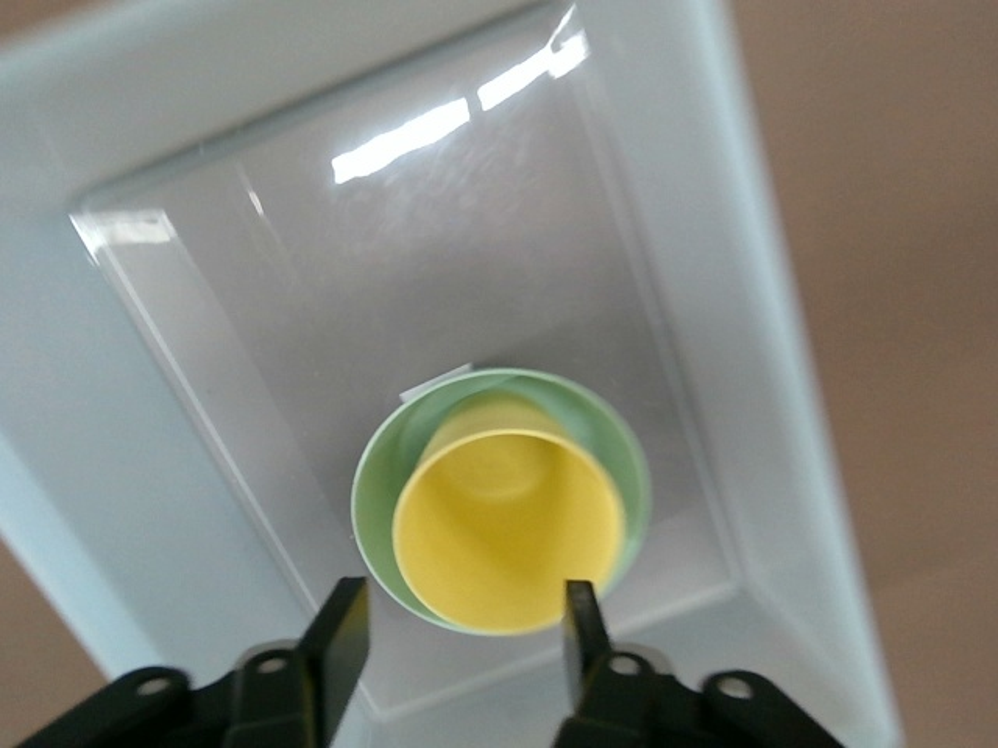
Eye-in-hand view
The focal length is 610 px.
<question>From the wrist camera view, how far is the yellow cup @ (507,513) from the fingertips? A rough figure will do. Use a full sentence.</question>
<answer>Distance from the claw tips to the yellow cup @ (507,513) is estimated at 4 inches.</answer>
